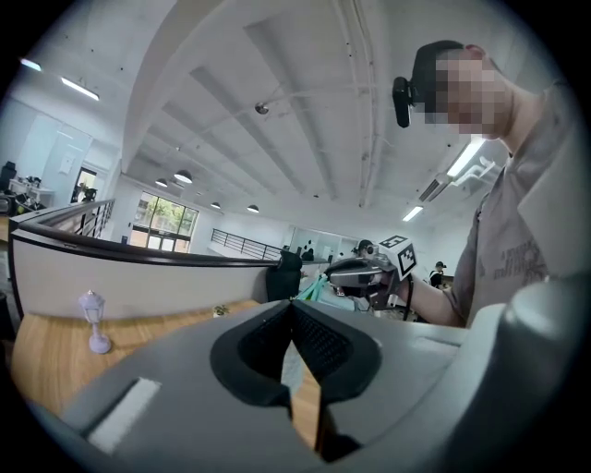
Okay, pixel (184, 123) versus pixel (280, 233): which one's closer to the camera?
pixel (184, 123)

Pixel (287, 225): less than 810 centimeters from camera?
yes

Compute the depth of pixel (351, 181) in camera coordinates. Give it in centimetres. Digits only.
422

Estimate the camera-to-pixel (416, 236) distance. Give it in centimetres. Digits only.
436

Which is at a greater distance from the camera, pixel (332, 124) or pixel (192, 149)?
pixel (192, 149)

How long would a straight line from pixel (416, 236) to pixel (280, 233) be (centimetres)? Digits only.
570

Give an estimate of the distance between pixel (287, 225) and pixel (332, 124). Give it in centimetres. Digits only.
449

